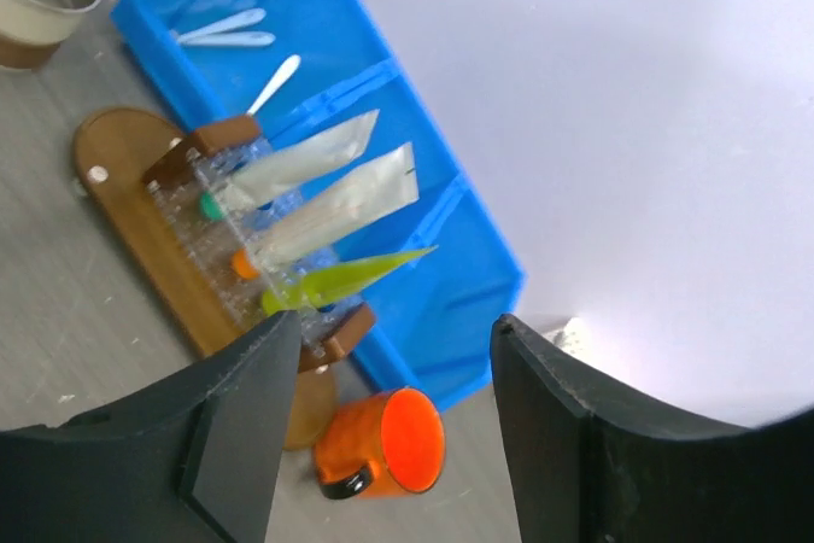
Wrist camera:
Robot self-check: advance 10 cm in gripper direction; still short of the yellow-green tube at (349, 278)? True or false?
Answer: True.
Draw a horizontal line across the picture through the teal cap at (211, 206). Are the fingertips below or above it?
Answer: Below.
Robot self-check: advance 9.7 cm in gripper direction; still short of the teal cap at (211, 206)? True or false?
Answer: True.
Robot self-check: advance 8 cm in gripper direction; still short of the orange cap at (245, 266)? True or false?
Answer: True.
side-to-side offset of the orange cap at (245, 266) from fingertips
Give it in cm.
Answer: Left: 11.3 cm.
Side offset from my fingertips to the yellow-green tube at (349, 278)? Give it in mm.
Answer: Left: 33 mm.
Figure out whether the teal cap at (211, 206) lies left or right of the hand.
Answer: Left.
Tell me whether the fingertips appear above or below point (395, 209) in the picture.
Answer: Below.
